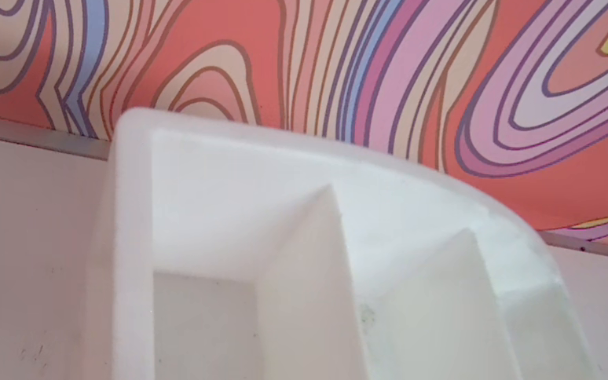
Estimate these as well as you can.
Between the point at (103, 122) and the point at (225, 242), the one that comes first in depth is the point at (225, 242).
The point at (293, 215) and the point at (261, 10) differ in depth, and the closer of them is the point at (293, 215).
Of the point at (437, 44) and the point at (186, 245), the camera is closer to the point at (186, 245).
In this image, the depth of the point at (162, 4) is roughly 0.41 m.
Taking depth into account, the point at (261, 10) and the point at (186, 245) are 0.31 m apart.
